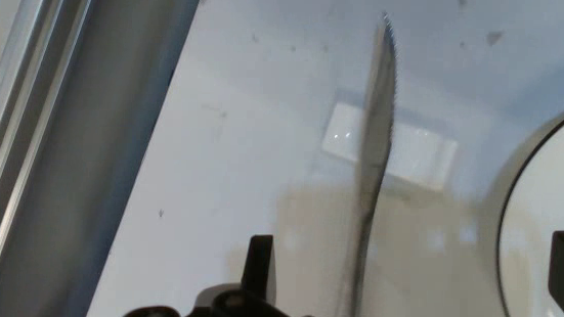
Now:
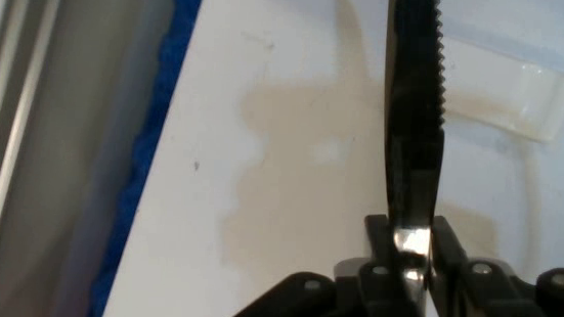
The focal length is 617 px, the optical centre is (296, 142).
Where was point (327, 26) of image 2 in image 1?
[268, 99]
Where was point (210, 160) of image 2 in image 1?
[172, 209]
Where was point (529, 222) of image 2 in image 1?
[427, 260]
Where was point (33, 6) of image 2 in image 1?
[41, 85]
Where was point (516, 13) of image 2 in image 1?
[411, 90]
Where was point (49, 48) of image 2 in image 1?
[53, 120]
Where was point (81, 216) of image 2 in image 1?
[76, 280]
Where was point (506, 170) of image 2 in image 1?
[407, 216]
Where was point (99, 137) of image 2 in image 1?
[97, 206]
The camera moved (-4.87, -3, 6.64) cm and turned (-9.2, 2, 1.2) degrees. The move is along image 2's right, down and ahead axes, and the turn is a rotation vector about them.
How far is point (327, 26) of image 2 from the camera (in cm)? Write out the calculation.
Match in image 1: (268, 99)
Lens distortion: small
Corrected for the turn = (268, 99) rotated by (9.2, -2, -1.2) degrees = (243, -2)
Parallax in x = 243 - 327 = -84 px
Pixels from centre = 243 - 296 = -53 px
Depth = (focal length · move right - pixels from centre · move ahead) / parallax = (617 · (-4.87) - (-53) · 6.64) / (-84) = (-3004.79 - (-351.92)) / (-84) = -2652.87 / (-84) = 31.6 cm
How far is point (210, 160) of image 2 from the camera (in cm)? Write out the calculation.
Match in image 1: (172, 209)
Lens distortion: small
Corrected for the turn = (172, 209) rotated by (9.2, -2, -1.2) degrees = (150, 113)
Parallax in x = 150 - 210 = -60 px
Pixels from centre = 150 - 296 = -146 px
Depth = (focal length · move right - pixels from centre · move ahead) / parallax = (617 · (-4.87) - (-146) · 6.64) / (-60) = (-3004.79 - (-969.44)) / (-60) = -2035.35 / (-60) = 33.9 cm
